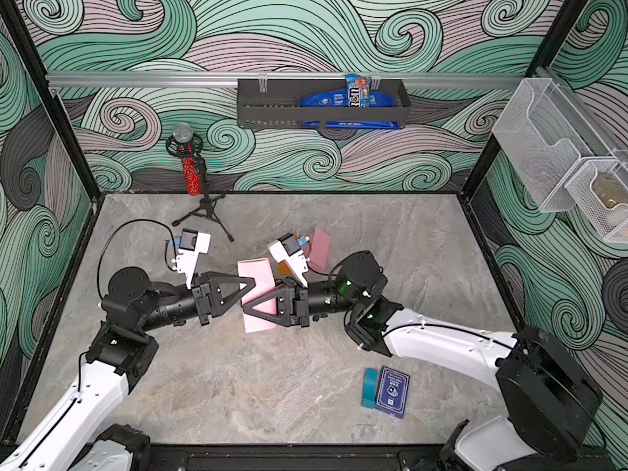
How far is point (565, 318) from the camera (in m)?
0.884
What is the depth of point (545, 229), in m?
0.939
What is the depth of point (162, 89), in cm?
102.1
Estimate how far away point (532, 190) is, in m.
0.858
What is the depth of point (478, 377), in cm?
50.2
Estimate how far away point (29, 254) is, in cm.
94.9
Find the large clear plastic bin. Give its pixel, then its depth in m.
(542, 139), 0.801 m
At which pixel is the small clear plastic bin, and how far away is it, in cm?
(613, 201), 67.1 cm
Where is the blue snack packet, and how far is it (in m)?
(358, 94), 0.917 m
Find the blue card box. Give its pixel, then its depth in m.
(394, 385), 0.839 m
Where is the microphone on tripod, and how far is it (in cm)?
(183, 142), 101.6 cm
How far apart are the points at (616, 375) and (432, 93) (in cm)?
72.8
